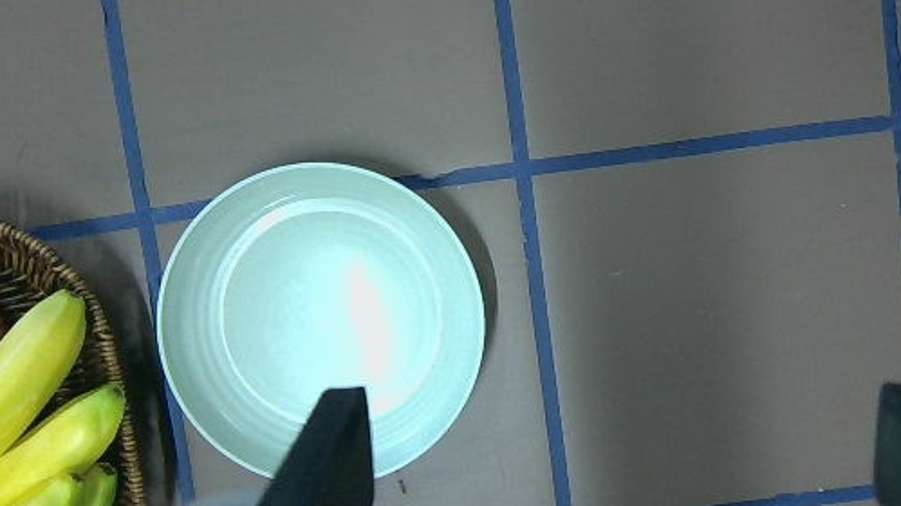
Ignoring sideways offset, the plate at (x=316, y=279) is ahead of the fingertips along the gripper's pointing direction by 34.8 cm.
With respect to the fingers, the plate is located on the left.
